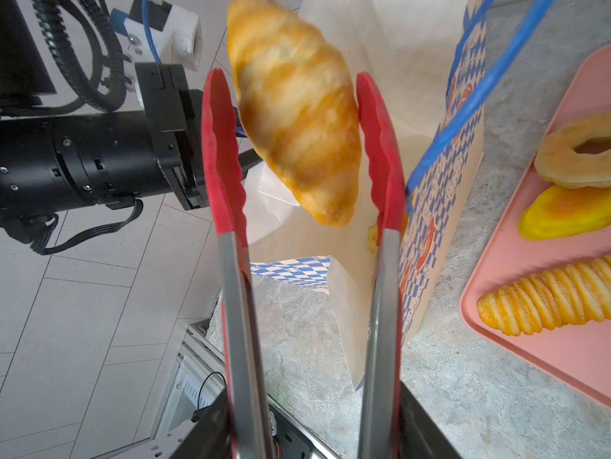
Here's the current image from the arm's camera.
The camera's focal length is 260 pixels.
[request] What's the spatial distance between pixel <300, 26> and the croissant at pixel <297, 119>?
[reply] 1.7 inches.
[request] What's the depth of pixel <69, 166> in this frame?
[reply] 7.1 inches.
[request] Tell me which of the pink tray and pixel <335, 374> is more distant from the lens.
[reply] Pixel <335, 374>.
